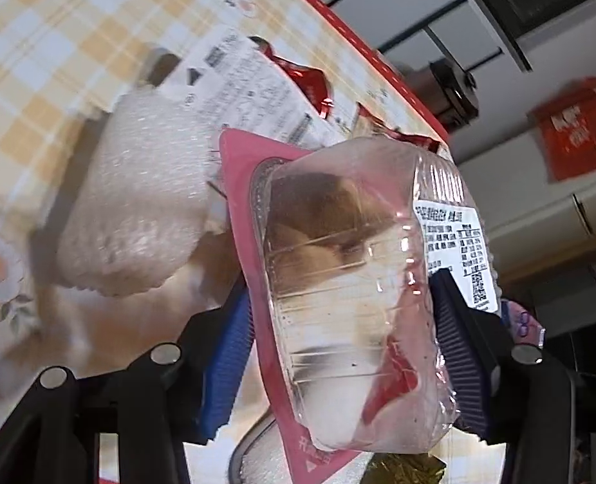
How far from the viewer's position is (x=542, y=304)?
3.019m

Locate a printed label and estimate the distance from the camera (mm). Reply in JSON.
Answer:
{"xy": [242, 90], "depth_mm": 288}

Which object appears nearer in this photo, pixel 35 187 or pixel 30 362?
pixel 30 362

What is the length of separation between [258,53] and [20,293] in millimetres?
241

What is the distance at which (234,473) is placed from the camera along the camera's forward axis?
22.1 centimetres

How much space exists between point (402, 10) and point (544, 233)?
1196 mm

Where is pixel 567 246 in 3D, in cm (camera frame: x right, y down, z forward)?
(139.0, 6.9, 173.0)

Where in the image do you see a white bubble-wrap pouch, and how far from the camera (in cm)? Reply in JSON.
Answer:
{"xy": [132, 207], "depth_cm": 18.8}

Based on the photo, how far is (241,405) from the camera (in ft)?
0.824

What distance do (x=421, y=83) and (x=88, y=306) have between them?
136.0cm

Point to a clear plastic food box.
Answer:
[352,284]

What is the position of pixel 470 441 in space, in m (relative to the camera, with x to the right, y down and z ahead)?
(0.199, 0.255, 0.412)

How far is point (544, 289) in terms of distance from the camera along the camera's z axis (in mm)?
2681

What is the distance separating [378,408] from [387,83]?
58.8 centimetres

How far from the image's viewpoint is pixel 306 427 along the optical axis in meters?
0.123

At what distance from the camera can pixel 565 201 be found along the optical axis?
1412mm

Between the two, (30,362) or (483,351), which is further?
(30,362)

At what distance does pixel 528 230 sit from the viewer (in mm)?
1588

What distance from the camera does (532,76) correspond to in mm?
1499

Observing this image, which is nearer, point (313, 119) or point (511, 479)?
point (511, 479)
